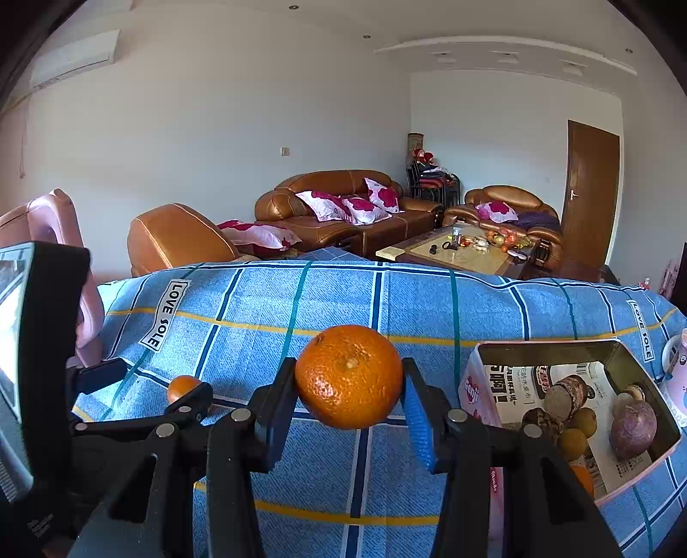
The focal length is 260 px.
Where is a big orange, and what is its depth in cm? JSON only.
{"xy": [349, 374], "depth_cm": 9.3}
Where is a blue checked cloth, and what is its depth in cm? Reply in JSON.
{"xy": [351, 492], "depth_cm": 12.9}
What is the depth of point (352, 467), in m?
0.15
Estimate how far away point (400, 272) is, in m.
0.27
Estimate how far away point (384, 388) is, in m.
0.09
